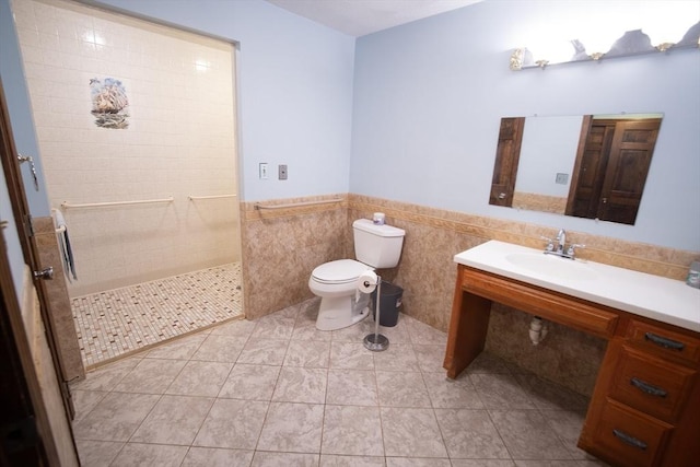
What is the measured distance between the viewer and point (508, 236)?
2.04 metres

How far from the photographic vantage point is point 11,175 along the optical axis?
1.05 meters

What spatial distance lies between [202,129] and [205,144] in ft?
0.50

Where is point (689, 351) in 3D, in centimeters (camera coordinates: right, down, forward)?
(127, 44, 116)

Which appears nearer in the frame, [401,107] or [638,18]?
[638,18]

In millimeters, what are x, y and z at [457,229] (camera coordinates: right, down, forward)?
(786, -32, 2271)

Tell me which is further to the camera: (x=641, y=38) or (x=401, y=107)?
(x=401, y=107)

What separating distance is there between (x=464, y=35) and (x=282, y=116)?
1.38 m

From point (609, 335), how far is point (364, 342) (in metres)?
1.45

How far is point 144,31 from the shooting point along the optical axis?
2699 mm

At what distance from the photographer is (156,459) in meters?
1.40

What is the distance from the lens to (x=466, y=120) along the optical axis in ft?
7.02

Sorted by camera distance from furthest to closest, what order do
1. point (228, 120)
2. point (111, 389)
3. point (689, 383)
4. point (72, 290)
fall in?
point (228, 120) > point (72, 290) > point (111, 389) > point (689, 383)

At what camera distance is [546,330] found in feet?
6.25

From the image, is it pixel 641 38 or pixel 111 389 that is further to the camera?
pixel 111 389

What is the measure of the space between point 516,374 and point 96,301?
11.3ft

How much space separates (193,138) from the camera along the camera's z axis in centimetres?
319

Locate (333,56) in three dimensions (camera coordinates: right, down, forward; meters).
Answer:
(-0.14, -1.47, 2.58)

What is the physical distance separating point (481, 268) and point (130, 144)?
10.2ft

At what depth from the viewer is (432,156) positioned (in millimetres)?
2350

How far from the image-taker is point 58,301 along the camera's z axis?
66.5 inches

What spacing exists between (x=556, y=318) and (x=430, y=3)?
202 centimetres

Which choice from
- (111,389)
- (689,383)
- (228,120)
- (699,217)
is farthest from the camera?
(228,120)
